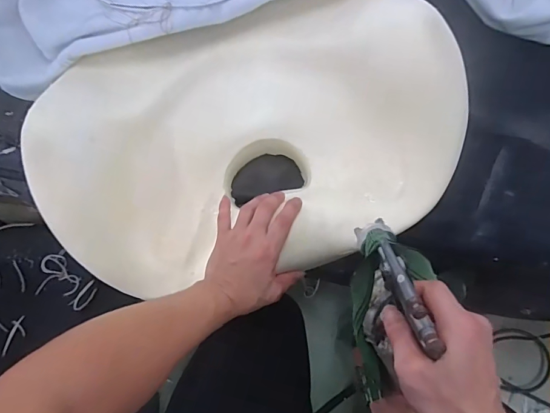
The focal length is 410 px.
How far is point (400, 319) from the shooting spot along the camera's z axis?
371mm

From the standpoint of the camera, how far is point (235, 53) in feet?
1.876

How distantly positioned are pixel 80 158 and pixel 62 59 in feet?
0.566

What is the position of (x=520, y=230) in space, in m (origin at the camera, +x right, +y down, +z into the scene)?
(0.373, 0.035, 0.623)

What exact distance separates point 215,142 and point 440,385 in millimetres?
413

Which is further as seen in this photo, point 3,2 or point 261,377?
point 3,2

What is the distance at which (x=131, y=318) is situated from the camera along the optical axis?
1.221ft

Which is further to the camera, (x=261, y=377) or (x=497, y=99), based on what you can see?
(x=497, y=99)

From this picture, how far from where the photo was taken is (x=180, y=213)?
1.941ft

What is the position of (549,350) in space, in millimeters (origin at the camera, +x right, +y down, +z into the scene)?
(561, 292, 838)

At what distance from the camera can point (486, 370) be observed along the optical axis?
0.329 metres

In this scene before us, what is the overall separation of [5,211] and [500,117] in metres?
1.069

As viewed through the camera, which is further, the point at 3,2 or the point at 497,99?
the point at 497,99

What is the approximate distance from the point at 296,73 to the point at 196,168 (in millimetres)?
194

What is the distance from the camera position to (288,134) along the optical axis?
588 mm

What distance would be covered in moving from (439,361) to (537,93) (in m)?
0.547

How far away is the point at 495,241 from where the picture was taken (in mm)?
638

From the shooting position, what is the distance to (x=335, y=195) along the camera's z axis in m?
0.598

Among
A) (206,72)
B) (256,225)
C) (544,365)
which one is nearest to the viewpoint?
(256,225)

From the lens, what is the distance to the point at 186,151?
581 mm

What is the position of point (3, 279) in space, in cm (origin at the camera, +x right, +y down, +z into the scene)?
(-59.0, 15.7, 89.7)

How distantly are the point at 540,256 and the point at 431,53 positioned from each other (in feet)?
1.127

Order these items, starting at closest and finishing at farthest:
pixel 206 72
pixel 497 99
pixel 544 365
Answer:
pixel 206 72
pixel 497 99
pixel 544 365
